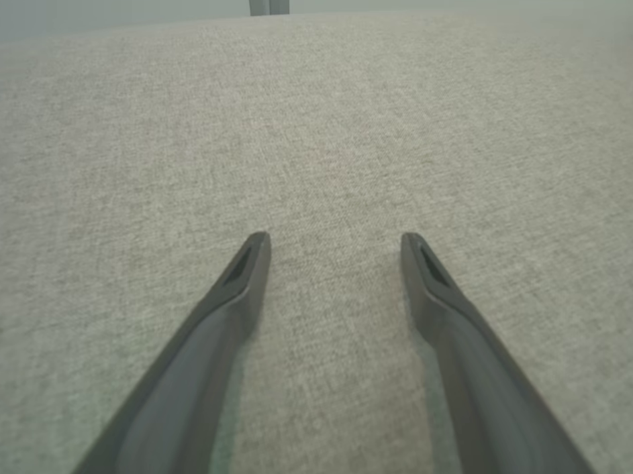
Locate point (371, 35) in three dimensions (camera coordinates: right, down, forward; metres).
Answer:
(0.040, -0.143, 0.222)

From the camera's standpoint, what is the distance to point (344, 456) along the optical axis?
0.075m

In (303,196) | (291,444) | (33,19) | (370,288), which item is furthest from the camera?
(33,19)

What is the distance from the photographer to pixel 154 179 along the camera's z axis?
0.406 ft

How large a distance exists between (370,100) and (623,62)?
0.212 meters

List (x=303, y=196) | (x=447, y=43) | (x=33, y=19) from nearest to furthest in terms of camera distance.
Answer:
(x=303, y=196) → (x=447, y=43) → (x=33, y=19)

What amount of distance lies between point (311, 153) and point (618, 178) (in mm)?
134

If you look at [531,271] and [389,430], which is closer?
[389,430]

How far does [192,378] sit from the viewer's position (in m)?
0.066

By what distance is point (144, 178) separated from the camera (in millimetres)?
124

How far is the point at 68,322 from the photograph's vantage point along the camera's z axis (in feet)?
0.298

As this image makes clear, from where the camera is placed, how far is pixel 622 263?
10.8 cm

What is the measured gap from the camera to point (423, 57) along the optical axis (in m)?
0.198

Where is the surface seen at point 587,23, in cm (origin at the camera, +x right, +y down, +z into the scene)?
(25.2, -19.9, 27.4)

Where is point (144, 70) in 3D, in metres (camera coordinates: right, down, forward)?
(-0.096, -0.094, 0.179)

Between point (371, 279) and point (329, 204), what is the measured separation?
0.033 metres

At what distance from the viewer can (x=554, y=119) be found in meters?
0.157

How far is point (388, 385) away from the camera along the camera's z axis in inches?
3.30

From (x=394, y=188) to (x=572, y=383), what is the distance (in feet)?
0.264

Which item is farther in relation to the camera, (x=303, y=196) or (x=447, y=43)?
(x=447, y=43)

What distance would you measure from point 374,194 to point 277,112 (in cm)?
6.6

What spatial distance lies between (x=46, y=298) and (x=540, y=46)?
1.031ft

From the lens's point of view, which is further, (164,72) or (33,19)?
(33,19)
